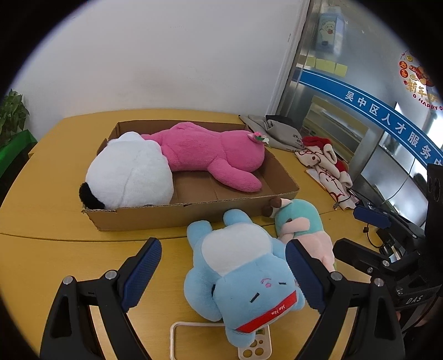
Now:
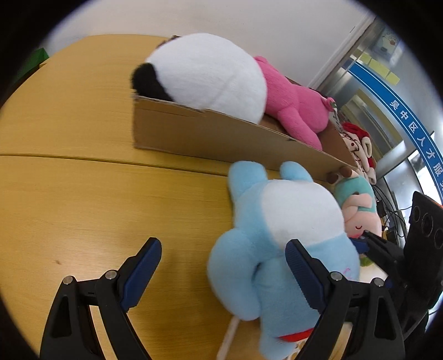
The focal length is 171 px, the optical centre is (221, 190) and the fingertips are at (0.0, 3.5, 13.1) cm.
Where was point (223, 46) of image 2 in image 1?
[121, 157]
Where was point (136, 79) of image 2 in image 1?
[82, 195]
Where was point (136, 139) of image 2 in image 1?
[97, 226]
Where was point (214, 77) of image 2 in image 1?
[117, 185]
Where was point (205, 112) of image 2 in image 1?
[118, 209]
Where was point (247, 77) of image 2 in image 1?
[138, 174]
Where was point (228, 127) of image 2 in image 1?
[138, 212]
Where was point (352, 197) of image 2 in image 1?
[285, 225]
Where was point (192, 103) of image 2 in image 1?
[112, 204]
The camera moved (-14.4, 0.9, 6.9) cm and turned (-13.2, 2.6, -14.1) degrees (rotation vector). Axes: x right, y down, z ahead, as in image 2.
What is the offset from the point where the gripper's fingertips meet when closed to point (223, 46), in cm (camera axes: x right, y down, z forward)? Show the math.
Same point in image 1: (121, 157)
Lens distortion: too large to triangulate
Depth by eye ≈ 13.0 cm
Right of the camera ≈ 0.2 cm
Down from the camera ≈ -15.1 cm
Offset = (right, down, depth) - fingertips = (0.2, -15.1, 13.0) - (0.0, 3.5, 13.1) = (0.2, -18.6, -0.1) cm
Is that point where the fingertips would close? no
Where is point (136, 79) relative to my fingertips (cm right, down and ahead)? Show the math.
Same point in image 1: (82, 195)
Lens distortion: too large to triangulate
Depth by eye ≈ 11.7 cm
Right of the camera ≈ -7.7 cm
Down from the camera ≈ -10.1 cm
Offset = (right, down, depth) - fingertips = (-7.7, -10.1, 11.7) - (0.0, 3.5, 13.1) = (-7.7, -13.6, -1.4) cm
Is that point where the fingertips would close? no
